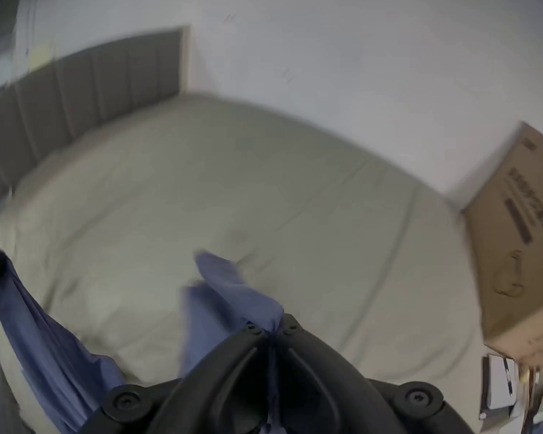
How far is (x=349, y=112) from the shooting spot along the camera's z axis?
712 mm

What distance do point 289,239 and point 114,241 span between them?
339mm

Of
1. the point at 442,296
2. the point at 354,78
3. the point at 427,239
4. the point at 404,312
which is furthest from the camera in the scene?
the point at 354,78

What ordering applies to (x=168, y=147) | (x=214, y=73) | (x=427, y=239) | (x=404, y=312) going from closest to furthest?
1. (x=404, y=312)
2. (x=427, y=239)
3. (x=168, y=147)
4. (x=214, y=73)

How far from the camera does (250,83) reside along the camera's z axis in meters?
0.821

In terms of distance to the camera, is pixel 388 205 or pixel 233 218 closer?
pixel 233 218

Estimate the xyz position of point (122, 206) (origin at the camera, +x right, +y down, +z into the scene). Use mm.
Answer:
(-325, -28, 375)

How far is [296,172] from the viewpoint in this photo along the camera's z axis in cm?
54.4

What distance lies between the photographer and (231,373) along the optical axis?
0.058 meters

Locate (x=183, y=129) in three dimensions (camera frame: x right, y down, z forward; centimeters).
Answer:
(-30.6, -31.1, 64.1)

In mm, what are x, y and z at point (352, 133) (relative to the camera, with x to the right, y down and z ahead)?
(326, -344, 757)

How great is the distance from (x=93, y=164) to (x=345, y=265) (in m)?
0.730

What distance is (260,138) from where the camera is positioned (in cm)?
64.8

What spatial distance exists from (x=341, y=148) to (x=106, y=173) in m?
0.767

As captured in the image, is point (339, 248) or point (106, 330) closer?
point (106, 330)

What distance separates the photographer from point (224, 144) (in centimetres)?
59.1

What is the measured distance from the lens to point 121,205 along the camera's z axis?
0.377 meters

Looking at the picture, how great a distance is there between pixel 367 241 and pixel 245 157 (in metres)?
0.383

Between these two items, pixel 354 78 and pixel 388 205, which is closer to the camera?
pixel 388 205

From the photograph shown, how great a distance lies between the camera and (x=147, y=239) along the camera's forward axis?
1.095ft

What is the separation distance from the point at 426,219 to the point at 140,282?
742 mm

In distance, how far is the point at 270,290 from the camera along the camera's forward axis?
0.311 m

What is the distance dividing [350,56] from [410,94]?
0.255m
